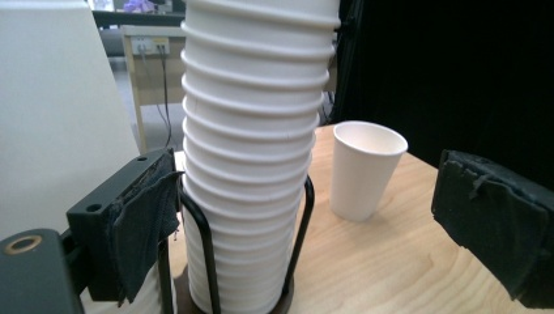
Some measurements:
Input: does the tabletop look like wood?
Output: yes, it has a light wood look.
Input: Is the lone cup near (x=362, y=170) more than 0.03 meters wide, edge to edge? (yes/no)
Output: yes
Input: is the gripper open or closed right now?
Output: it's open
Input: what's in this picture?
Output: a tall stack of white cups in a black wire holder stands on a wooden table, with a single white cup nearby and dark gripper jaws on both sides.
